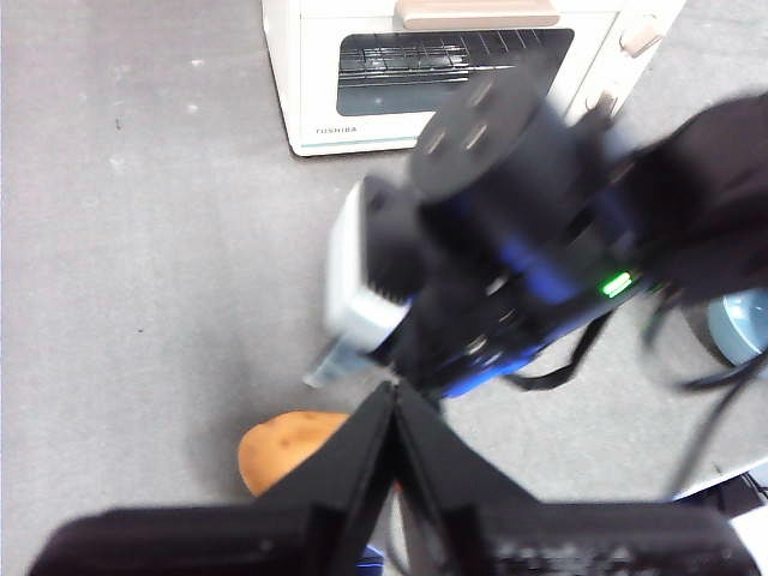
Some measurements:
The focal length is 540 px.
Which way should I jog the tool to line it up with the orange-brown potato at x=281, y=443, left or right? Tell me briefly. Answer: Left, as far as I can tell.
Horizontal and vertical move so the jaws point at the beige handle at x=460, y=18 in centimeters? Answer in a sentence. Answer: Go 5.1 cm to the right and 11.8 cm up.
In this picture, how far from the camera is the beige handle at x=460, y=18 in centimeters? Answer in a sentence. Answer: It's about 42.2 cm away.
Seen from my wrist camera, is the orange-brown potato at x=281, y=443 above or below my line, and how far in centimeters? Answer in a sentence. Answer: Offset is 14.6 cm down.
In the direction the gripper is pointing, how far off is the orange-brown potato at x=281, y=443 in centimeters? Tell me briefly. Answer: Still 19.0 cm.
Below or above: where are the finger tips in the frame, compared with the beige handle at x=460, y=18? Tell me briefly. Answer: The finger tips appear below the beige handle at x=460, y=18 in the frame.
